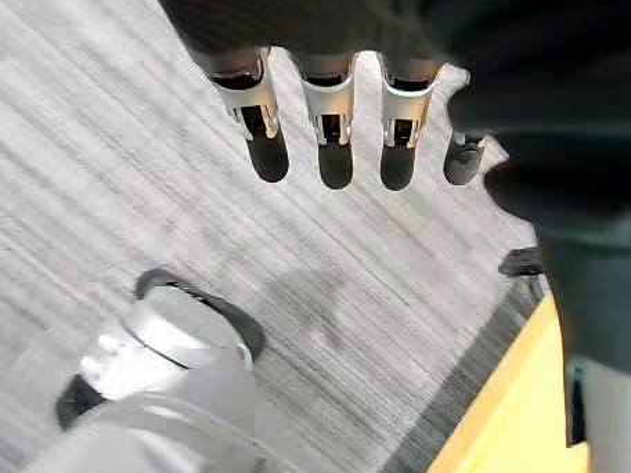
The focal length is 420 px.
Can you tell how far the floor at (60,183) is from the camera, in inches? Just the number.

22.4

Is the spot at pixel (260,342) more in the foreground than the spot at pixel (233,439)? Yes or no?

No

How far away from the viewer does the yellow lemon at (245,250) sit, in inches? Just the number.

Not in this picture

